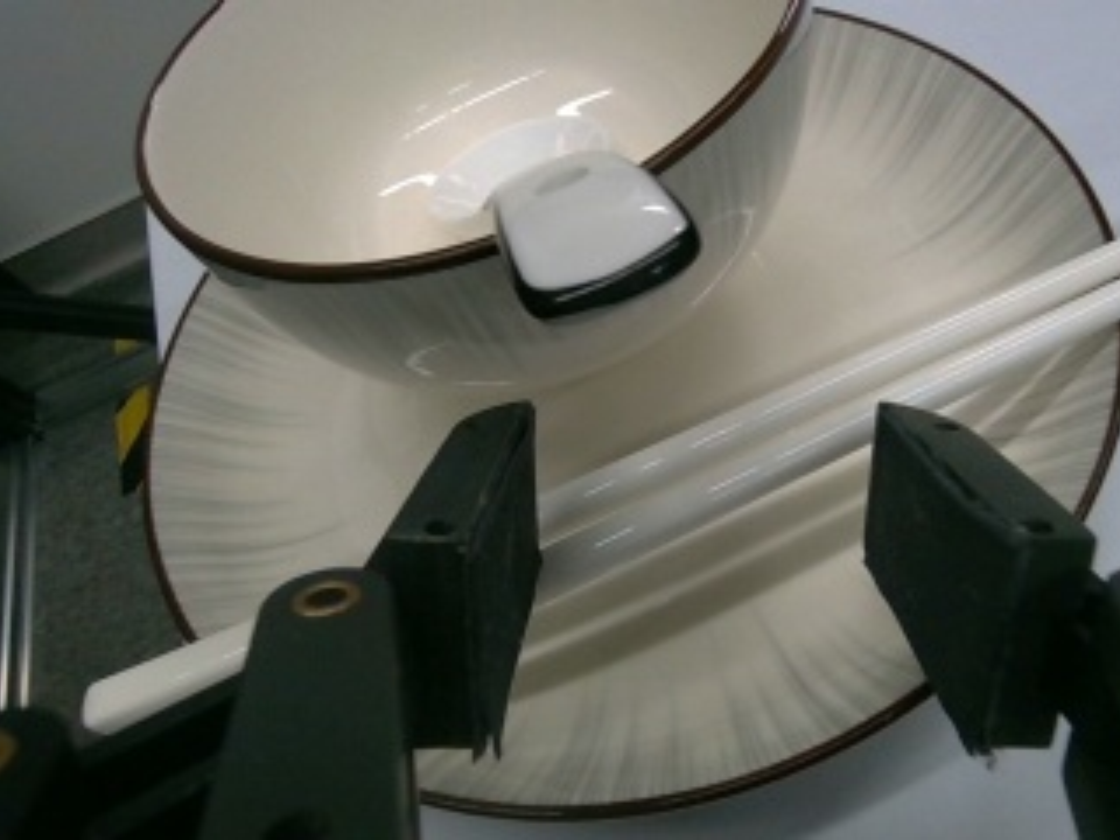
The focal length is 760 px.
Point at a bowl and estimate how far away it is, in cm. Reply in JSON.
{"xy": [351, 117], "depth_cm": 16.2}
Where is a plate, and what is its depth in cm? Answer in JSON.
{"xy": [715, 666], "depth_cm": 12.3}
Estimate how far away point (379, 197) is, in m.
0.17
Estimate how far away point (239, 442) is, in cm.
15.8
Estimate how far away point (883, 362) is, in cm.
10.5
